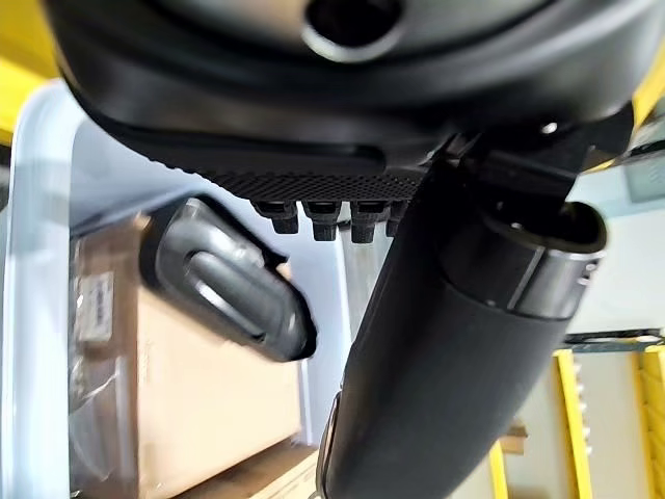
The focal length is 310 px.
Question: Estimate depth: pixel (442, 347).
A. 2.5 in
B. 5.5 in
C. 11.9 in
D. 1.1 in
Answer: A. 2.5 in

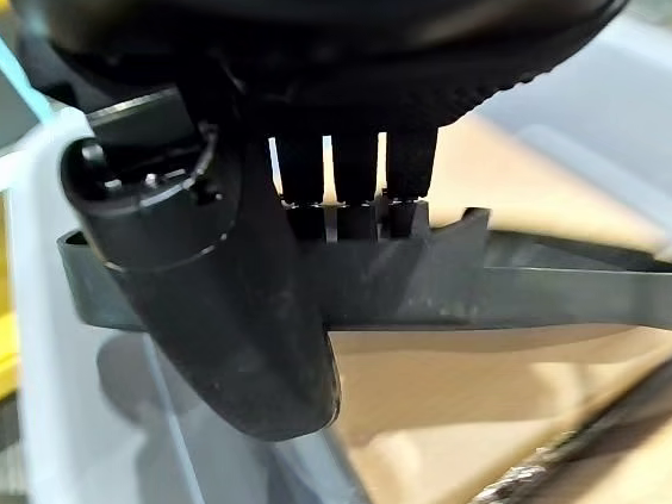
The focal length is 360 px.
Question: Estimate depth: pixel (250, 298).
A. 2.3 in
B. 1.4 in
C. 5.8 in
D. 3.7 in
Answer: A. 2.3 in

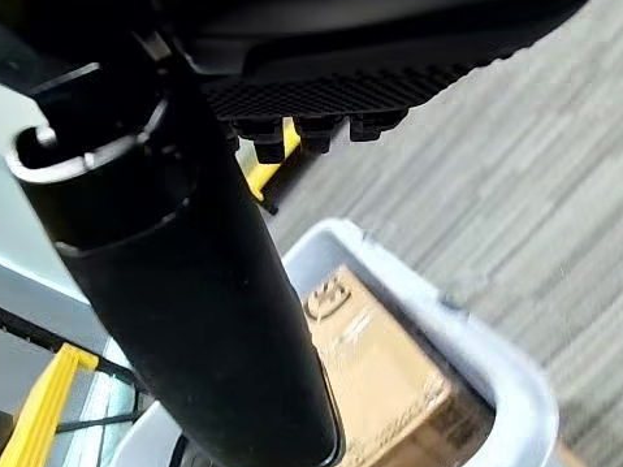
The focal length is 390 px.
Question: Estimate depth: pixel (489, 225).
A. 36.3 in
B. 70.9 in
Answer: A. 36.3 in

